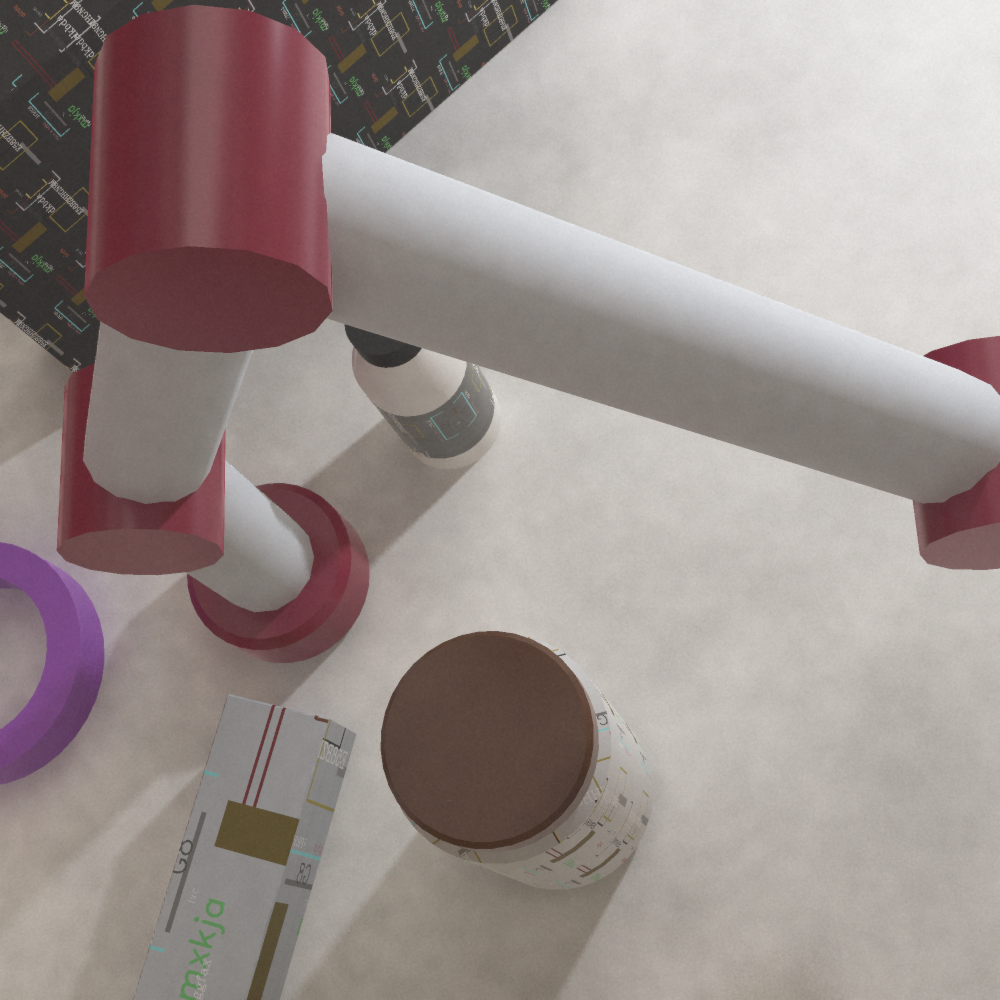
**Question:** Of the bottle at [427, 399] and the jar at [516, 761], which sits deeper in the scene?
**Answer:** the bottle

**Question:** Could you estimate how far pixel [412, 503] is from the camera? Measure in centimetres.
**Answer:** about 70.9 centimetres

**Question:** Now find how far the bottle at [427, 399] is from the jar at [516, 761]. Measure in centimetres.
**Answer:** about 17.6 centimetres

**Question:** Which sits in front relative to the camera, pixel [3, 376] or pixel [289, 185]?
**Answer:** pixel [289, 185]

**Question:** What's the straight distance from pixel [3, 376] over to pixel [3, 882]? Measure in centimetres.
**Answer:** about 24.3 centimetres

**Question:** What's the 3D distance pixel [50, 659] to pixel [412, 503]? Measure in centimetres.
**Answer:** about 17.3 centimetres

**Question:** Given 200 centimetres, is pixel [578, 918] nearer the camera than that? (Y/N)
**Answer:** Y

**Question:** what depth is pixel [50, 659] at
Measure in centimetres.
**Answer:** about 69.7 centimetres

